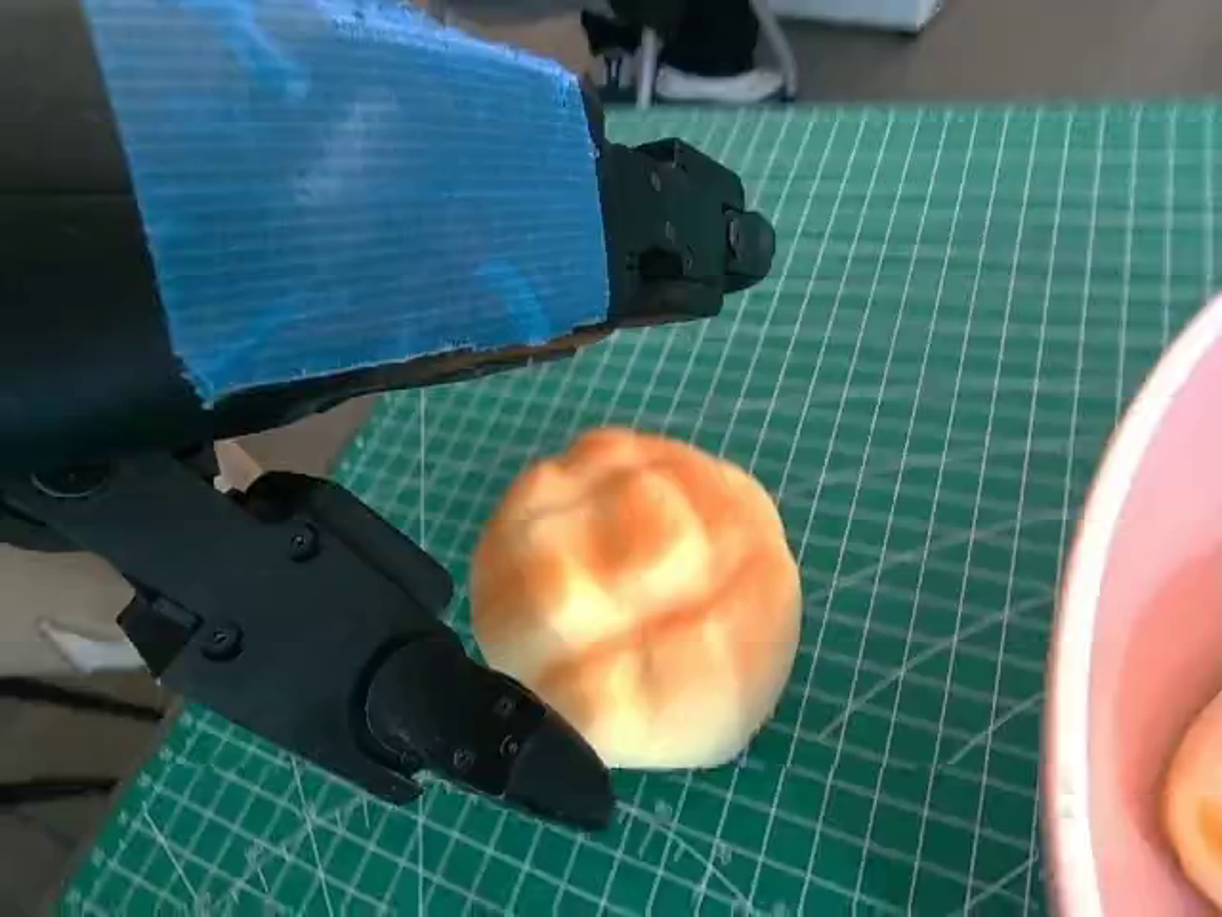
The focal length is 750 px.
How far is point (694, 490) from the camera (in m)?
0.157
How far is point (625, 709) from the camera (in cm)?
14.0
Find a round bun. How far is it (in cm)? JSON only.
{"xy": [640, 597], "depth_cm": 14.5}
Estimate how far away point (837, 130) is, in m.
0.276
